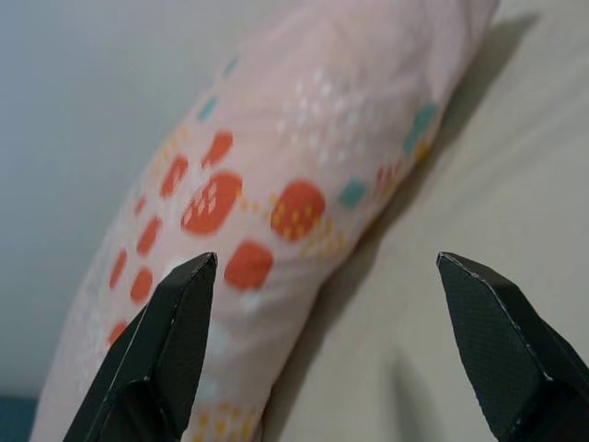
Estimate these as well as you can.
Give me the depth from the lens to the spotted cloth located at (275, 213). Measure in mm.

Somewhere near 223 millimetres.

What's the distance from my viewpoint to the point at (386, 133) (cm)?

Around 23.4 centimetres.

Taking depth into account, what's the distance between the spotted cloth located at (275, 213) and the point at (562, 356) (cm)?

Around 16.6 centimetres.

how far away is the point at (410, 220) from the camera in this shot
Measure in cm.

I'd say 23.9 centimetres.

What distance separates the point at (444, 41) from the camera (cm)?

The point at (444, 41) sits about 24.5 centimetres away.

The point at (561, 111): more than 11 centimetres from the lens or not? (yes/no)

yes

